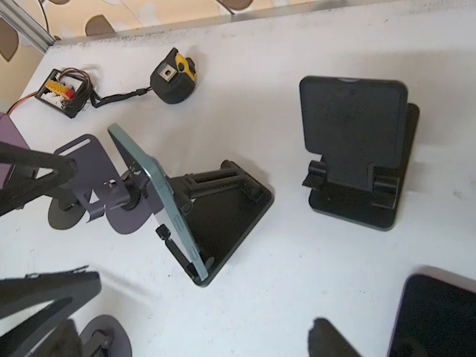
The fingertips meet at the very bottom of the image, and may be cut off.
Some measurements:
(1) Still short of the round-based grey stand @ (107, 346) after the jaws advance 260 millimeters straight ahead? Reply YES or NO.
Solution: NO
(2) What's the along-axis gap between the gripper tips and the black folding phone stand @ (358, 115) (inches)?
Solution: 5.9 inches
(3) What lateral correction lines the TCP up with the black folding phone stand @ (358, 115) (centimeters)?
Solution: 11.6 centimeters to the right
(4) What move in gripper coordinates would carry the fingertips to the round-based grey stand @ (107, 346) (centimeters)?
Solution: 8.9 centimeters to the left, then 23.7 centimeters down, then 15.7 centimeters forward
